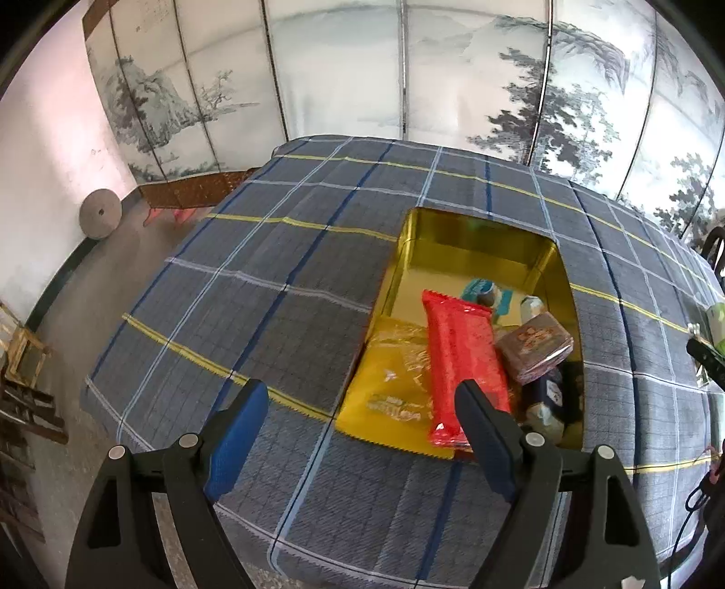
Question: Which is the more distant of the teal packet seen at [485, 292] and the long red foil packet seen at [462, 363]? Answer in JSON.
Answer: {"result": "teal packet"}

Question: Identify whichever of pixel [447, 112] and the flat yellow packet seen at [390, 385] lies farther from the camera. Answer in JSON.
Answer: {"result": "pixel [447, 112]"}

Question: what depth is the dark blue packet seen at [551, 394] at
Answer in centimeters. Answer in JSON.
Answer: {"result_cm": 16.0}

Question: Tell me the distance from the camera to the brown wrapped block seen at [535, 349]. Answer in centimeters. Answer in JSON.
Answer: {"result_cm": 15.6}

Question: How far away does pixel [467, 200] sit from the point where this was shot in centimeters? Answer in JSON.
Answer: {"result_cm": 38.5}

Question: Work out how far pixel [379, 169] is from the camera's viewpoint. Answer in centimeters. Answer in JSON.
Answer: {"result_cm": 45.2}

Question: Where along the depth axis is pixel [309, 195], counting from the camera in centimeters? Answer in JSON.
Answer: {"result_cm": 40.8}

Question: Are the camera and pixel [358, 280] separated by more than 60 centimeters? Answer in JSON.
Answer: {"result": false}

